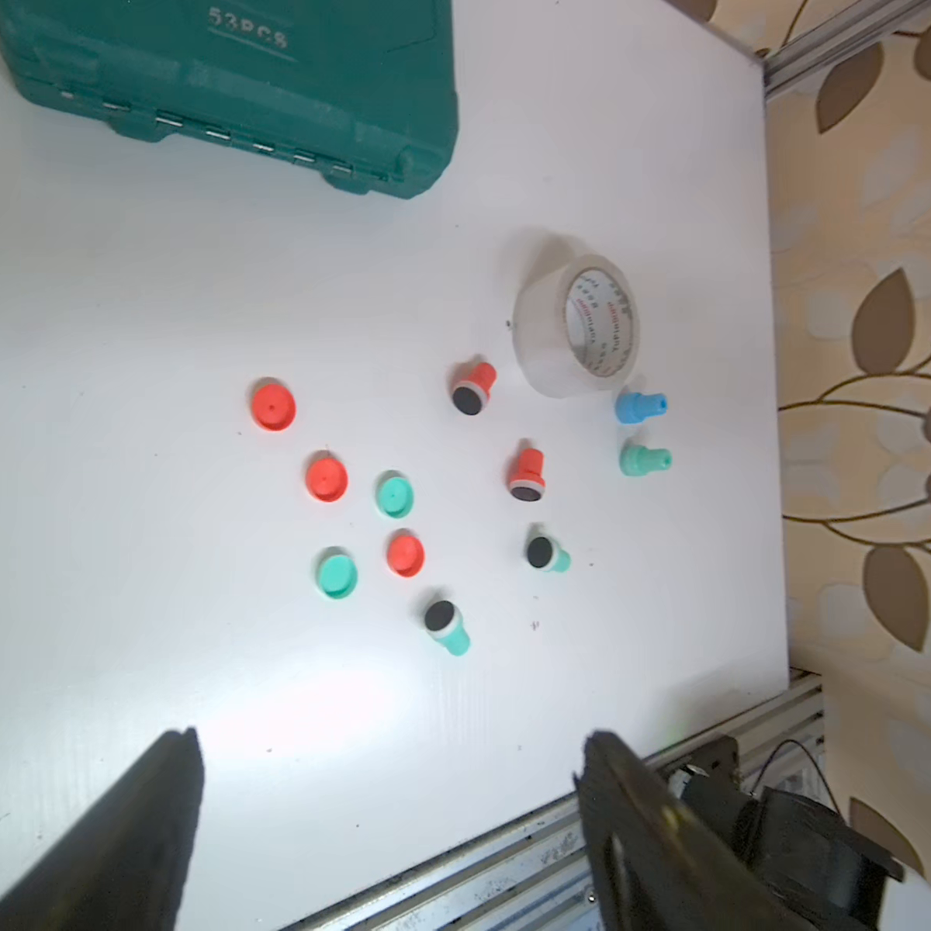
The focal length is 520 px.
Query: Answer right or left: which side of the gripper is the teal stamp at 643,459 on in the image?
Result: right
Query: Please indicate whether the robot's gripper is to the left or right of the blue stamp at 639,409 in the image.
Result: left
